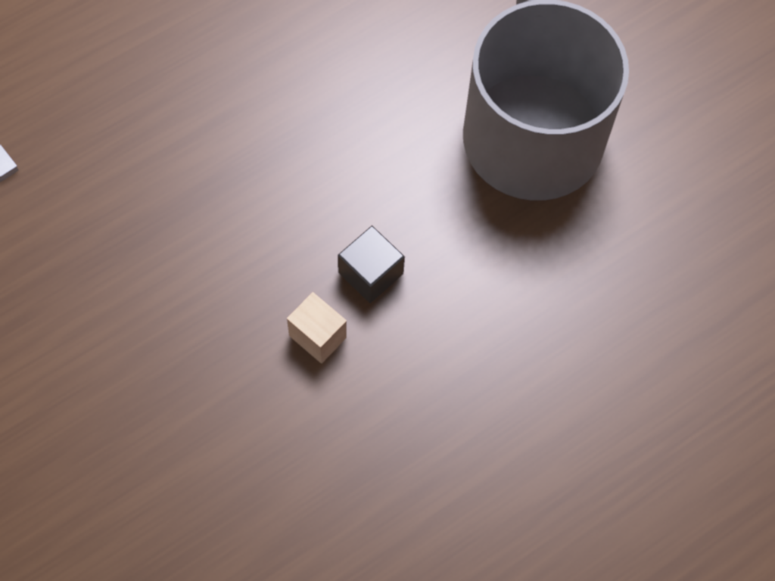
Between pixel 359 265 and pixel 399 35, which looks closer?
pixel 359 265

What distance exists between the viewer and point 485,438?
806 mm

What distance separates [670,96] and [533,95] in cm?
8.7

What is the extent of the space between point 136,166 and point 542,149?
249 mm

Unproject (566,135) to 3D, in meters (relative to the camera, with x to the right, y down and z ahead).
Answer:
(0.100, -0.086, 0.791)

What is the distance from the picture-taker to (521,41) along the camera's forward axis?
2.804ft

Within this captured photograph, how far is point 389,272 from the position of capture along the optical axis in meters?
0.819

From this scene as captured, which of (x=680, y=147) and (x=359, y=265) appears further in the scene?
(x=680, y=147)

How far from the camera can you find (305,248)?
0.849 meters

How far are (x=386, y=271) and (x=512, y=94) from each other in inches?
6.10

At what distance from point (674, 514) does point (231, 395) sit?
0.258m

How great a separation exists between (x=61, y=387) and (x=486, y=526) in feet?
0.832

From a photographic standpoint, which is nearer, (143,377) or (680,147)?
(143,377)

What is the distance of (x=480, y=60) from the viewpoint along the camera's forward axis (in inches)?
32.68

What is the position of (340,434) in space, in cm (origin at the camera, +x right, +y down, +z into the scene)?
(-2.6, 8.2, 80.5)

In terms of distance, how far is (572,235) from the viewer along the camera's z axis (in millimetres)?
856

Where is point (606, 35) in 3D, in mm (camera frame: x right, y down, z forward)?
(126, -147, 820)

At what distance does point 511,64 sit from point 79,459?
351mm

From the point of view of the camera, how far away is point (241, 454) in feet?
2.621

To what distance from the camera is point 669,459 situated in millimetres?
803

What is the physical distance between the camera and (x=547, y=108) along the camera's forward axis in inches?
34.83
